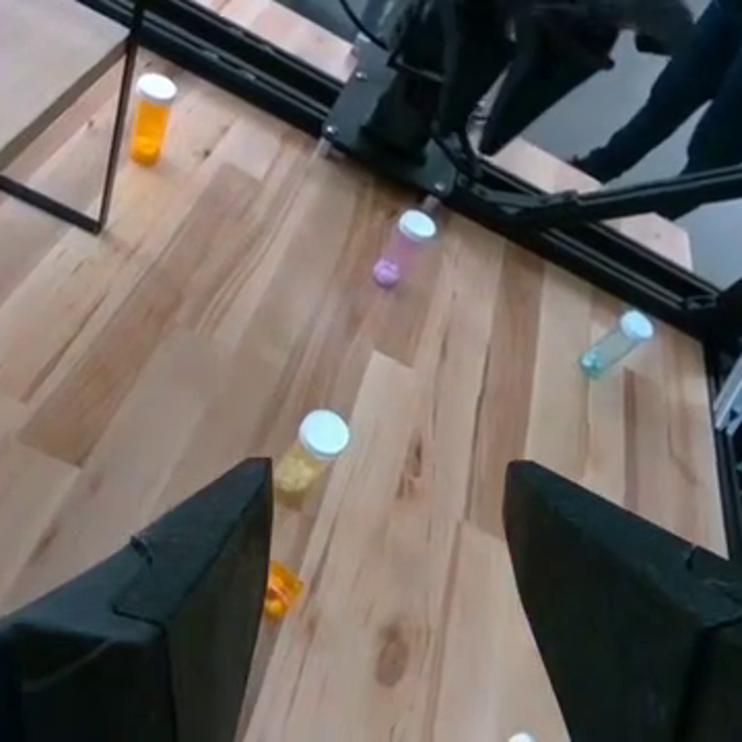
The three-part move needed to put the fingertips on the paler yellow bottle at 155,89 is 14 cm left, 9 cm up and 41 cm forward.
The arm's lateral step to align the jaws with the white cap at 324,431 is 2 cm left.
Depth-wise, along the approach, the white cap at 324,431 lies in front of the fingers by 23 cm.
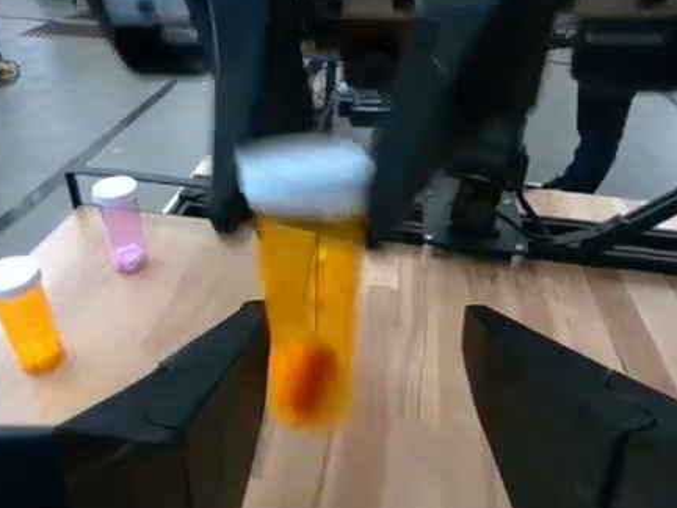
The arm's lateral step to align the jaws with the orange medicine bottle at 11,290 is 16 cm left.
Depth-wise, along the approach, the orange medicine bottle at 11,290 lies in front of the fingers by 12 cm.
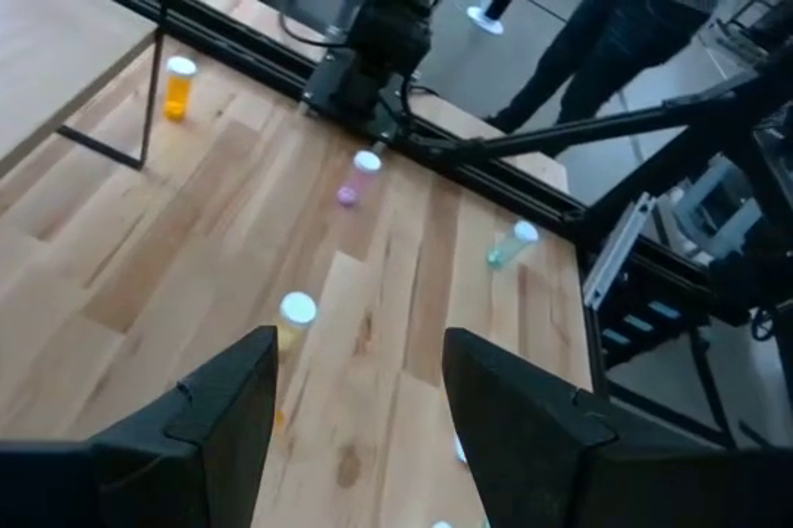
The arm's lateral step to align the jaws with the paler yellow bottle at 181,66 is 15 cm left.
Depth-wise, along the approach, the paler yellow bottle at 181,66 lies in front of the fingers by 41 cm.
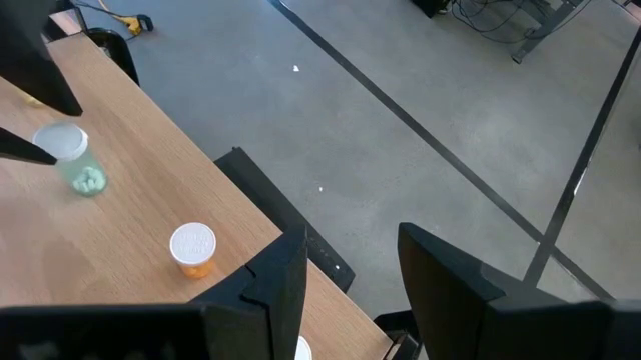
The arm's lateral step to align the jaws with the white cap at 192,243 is 9 cm left.
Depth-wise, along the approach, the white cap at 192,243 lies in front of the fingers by 8 cm.
